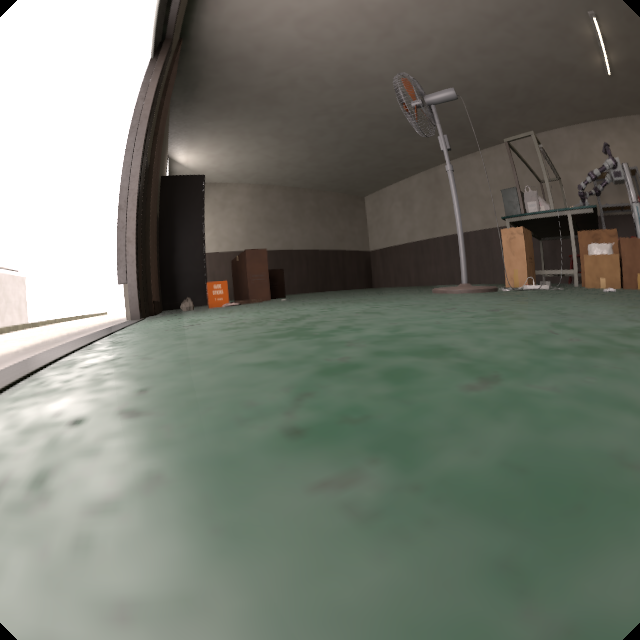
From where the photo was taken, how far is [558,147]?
263.7 centimetres

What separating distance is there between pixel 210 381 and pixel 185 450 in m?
0.103

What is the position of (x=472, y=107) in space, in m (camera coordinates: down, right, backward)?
(-3.365, 2.415, -2.744)

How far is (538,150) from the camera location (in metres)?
1.644

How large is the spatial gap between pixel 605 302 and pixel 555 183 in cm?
484.3

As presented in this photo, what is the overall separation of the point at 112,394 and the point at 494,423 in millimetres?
255

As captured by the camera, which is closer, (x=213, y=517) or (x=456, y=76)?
(x=213, y=517)

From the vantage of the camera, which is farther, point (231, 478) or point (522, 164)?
point (522, 164)

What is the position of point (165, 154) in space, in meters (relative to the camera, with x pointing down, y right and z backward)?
(-2.534, -2.365, -3.025)

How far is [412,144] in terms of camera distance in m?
4.258

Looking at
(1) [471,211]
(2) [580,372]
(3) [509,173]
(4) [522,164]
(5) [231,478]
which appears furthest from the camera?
(1) [471,211]

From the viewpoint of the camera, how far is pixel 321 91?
272.7cm

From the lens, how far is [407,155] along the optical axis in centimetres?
475.7

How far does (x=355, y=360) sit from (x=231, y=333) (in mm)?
303

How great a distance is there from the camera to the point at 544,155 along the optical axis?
6.150 feet

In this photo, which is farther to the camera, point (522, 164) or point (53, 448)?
point (522, 164)

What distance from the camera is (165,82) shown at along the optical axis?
139.5 cm

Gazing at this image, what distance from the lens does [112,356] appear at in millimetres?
308

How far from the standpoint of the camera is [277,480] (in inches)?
3.21

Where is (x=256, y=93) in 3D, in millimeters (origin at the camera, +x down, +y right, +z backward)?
(-3093, -867, -2621)

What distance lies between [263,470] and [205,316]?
1041mm

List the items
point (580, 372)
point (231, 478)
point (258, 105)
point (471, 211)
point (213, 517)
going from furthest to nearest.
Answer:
point (471, 211), point (258, 105), point (580, 372), point (231, 478), point (213, 517)

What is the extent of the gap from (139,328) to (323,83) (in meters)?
3.721
